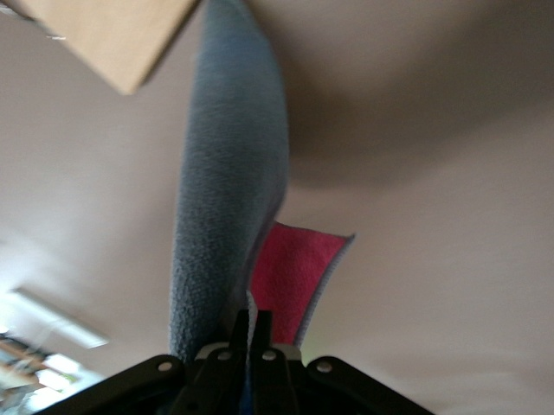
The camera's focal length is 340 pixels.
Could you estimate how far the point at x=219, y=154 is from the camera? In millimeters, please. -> roughly 170 mm
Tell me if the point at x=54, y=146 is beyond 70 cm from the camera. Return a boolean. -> false
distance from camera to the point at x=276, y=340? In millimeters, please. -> roughly 177 mm
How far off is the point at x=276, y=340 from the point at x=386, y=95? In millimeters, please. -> roughly 169 mm
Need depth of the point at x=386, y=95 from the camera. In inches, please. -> roughly 8.8 in
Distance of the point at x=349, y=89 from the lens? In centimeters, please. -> roughly 22.7 cm
